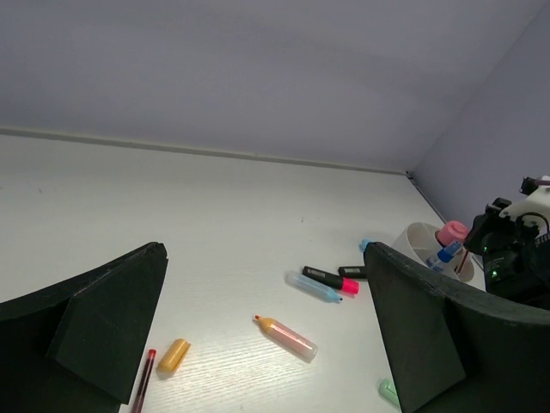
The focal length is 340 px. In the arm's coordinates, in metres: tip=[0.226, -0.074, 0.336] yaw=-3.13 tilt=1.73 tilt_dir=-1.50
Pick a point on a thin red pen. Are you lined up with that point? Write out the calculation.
Thin red pen: pixel (146, 376)
Where the gripper would land, going straight down: below the image
Offset right in the image ≈ -0.037 m
Offset up in the image ≈ 0.064 m
Image right, in the arm's axes = (cos(yaw), sin(yaw)) = (cos(-3.13), sin(-3.13)) = (-1.000, -0.012)
Image up, in the arm's axes = (-sin(yaw), cos(yaw)) = (0.012, -1.000)
Move = offset right * image right + offset up * image up = -0.037 * (-1.000, -0.012) + 0.064 * (0.012, -1.000) = (0.038, -0.064) m
Goal = tip + move = (0.226, -0.074) + (0.038, -0.064) = (0.264, -0.138) m
Distance to move = sqrt(0.038^2 + (-0.064)^2) = 0.074 m
Lined up (within 0.02 m)? 0.074 >= 0.02, so no
